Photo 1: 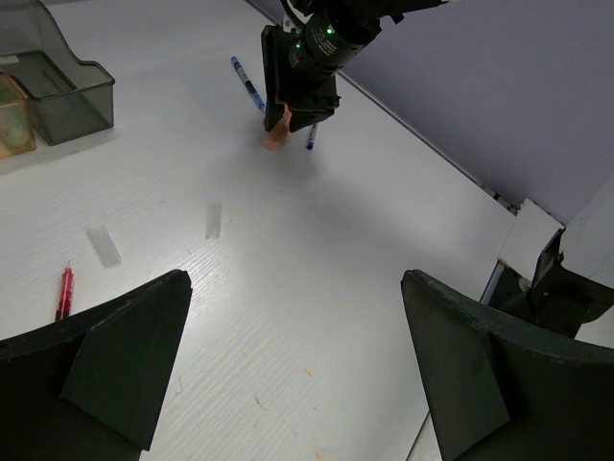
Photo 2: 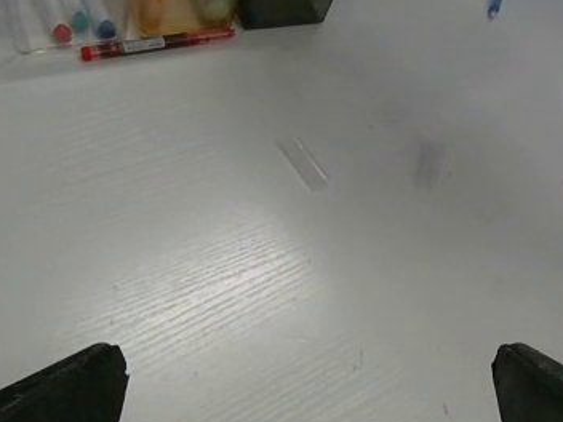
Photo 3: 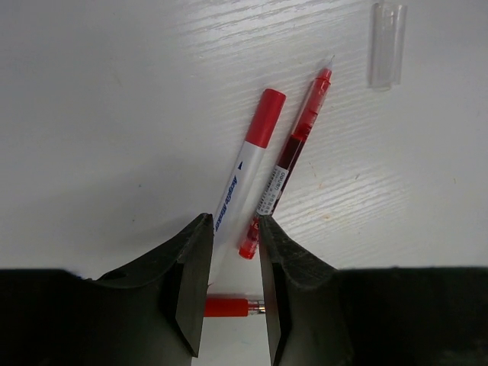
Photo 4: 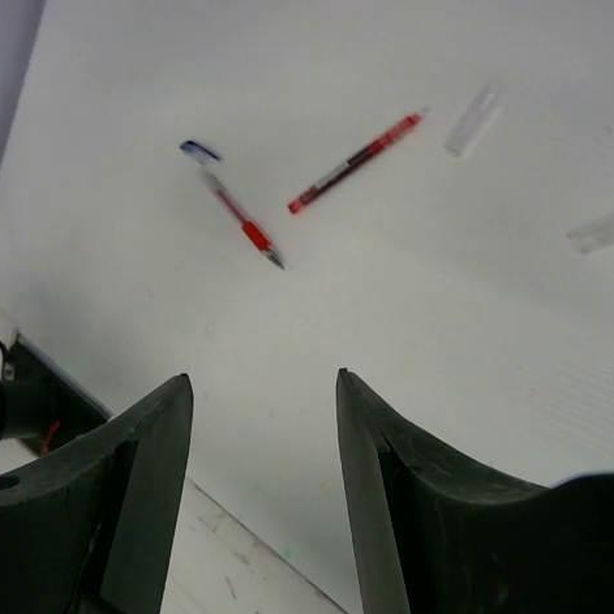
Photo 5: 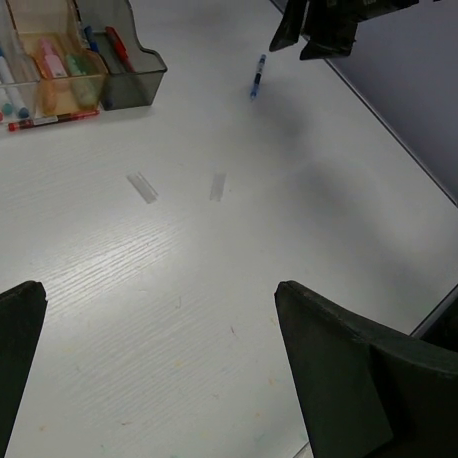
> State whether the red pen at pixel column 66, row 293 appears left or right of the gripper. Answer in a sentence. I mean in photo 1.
To bring the tool in line with the red pen at pixel column 66, row 293, nudge it left.
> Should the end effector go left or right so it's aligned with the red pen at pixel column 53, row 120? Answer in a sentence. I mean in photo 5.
Compared with the jaws, the red pen at pixel column 53, row 120 is off to the left.
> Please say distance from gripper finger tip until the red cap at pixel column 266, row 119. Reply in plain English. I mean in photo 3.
Distance from the fingertips to the red cap at pixel column 266, row 119: 0.055 m.
